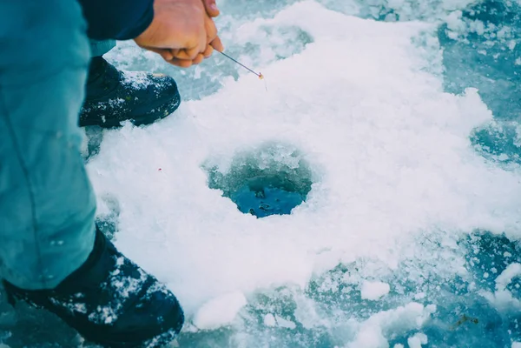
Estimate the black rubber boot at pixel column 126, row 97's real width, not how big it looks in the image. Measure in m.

About 0.098 metres

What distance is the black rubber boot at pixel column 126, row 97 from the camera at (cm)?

About 124.1 centimetres

